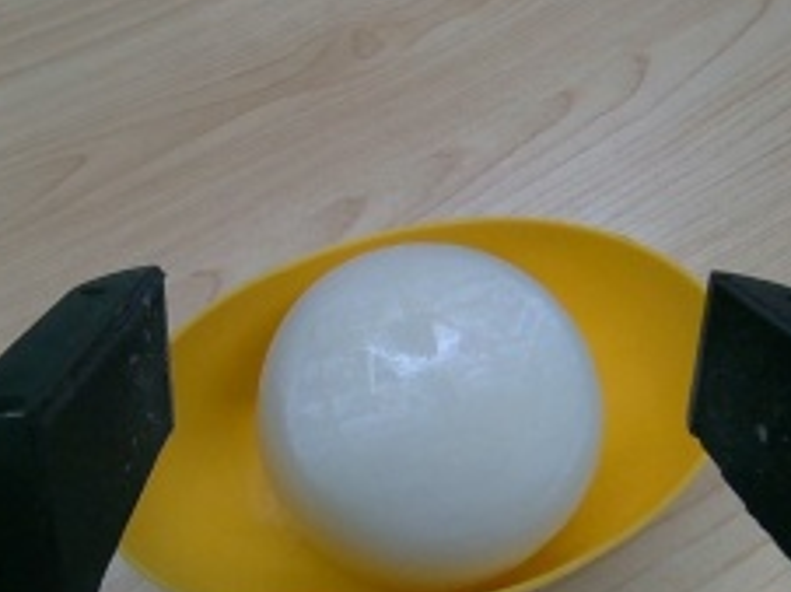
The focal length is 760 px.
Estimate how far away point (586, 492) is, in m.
0.149
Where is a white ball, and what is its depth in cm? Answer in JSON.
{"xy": [432, 404], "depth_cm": 13.5}
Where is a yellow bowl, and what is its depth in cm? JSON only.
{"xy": [215, 544], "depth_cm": 14.9}
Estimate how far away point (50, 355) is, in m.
0.075
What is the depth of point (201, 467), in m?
0.158
